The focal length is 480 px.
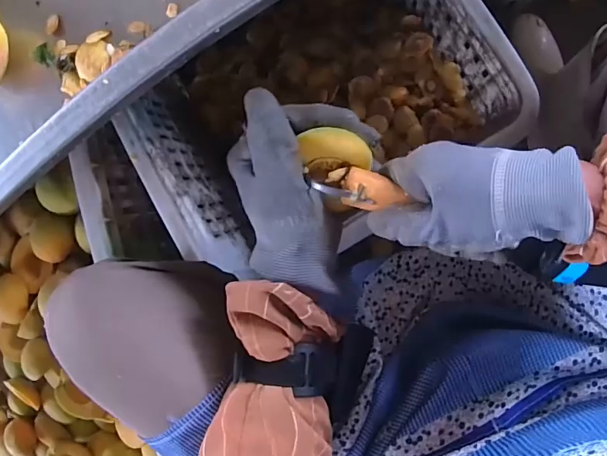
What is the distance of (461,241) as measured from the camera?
252mm

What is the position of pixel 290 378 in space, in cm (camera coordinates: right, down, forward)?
(-0.9, 9.5, 28.9)

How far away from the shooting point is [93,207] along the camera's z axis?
0.459 meters

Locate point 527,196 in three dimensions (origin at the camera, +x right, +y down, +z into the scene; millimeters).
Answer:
(114, -14, 223)

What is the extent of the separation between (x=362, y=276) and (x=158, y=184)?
0.211 m

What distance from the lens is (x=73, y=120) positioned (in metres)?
0.246

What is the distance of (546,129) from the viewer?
0.532 m

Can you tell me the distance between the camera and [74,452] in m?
0.495

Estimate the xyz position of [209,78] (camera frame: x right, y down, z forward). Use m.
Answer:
(-0.139, -0.217, 0.663)

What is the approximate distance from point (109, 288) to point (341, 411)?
192 millimetres

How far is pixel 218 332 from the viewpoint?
12.92 inches

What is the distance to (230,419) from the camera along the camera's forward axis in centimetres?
27.8

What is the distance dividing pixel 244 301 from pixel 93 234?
0.253m

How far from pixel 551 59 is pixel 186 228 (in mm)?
514

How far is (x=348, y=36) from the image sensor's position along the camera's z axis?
0.555 metres

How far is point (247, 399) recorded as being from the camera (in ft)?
0.930
